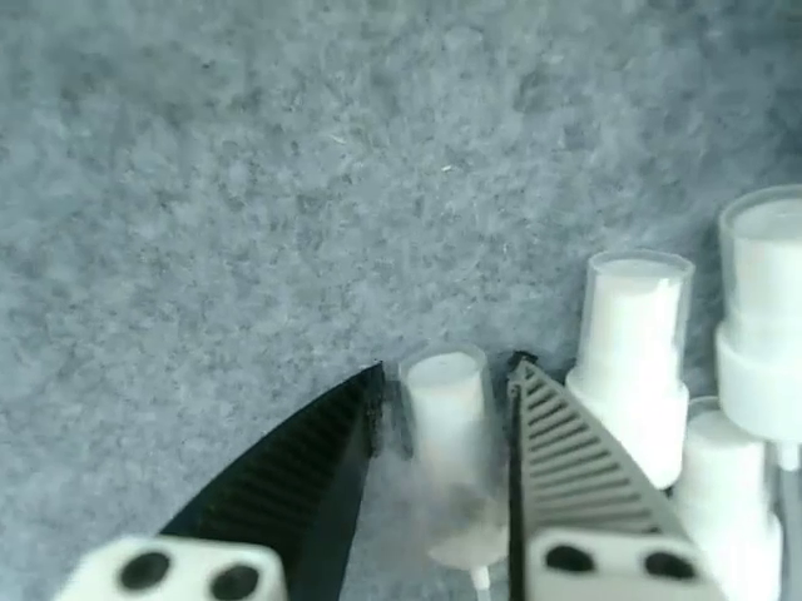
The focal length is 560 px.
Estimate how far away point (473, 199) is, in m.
0.10
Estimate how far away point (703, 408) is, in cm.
11.7
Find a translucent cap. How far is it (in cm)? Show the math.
Pixel: (639, 288)
Edge pixels: (627, 384), (643, 251)
Apparent span = √((643 - 627)² + (384 - 251)²) = 134 px
Actual span ≈ 2.5 cm
Distance from the camera = focal length × actual span / apparent span = 560 × 2.5 / 134 = 10.4 cm
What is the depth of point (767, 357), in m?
0.10
